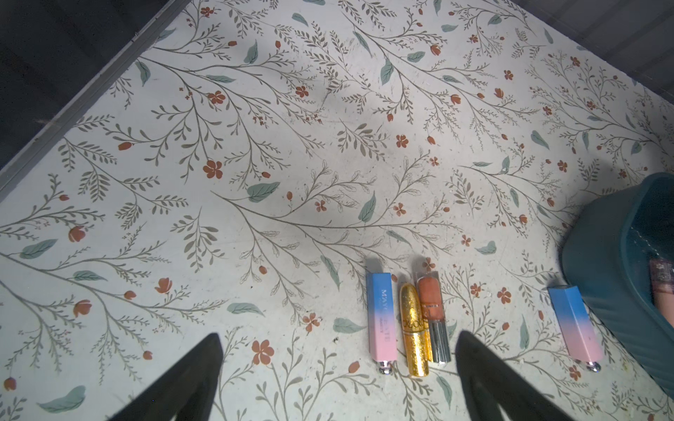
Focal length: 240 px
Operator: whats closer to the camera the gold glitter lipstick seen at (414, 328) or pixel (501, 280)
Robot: the gold glitter lipstick seen at (414, 328)
